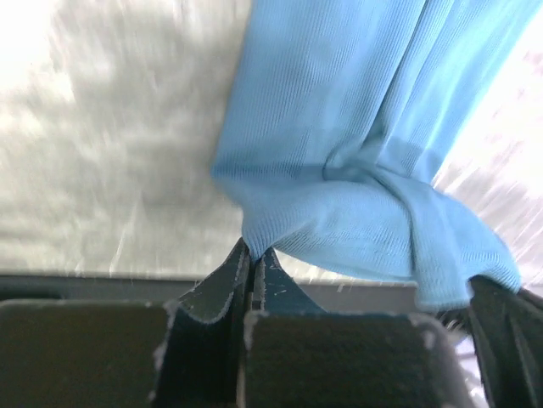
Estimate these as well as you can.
[request] For this image, determine the depth of point column 203, row 55. In m, please. Roughly is fine. Reply in plain English.
[reply] About 0.15 m.
[request] Is the gap between the camera and point column 64, row 59 smaller than 0.062 m? (Y/N)
[reply] N.
[request] Depth of point column 319, row 87 from the viewer in m? Roughly is fine. Reply in plain English.
[reply] Somewhere near 0.17 m.
[request] What depth does the camera see point column 319, row 240 at in m? Roughly is fine. Reply in plain English.
[reply] Depth: 0.16 m.
[request] What's the depth to point column 529, row 344 in m? Roughly is fine. Reply in plain English.
[reply] About 0.18 m.
[request] What's the distance from my viewpoint to point column 84, row 154 in m? Roughly is fine. Reply in plain English.
[reply] It's roughly 0.15 m from the lens.
[request] the depth at point column 189, row 36 in m? Roughly is fine. Reply in plain English.
[reply] 0.14 m, roughly.
[request] Quick check: how far is point column 319, row 240 from point column 64, row 59 in m? Roughly is fine. Reply in plain English.
[reply] ~0.13 m
